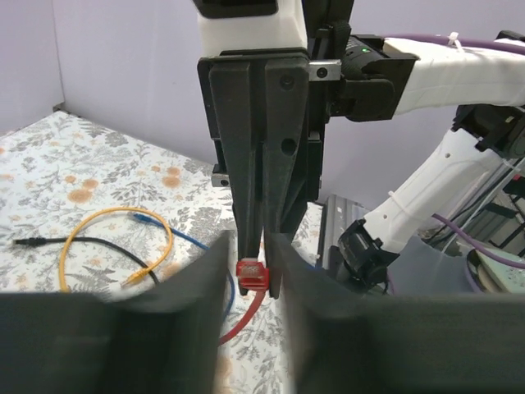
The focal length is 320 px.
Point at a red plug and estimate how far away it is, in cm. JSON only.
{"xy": [252, 272], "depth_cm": 15.9}
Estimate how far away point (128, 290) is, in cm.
48.3
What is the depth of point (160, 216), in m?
0.62
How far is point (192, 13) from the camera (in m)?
0.66
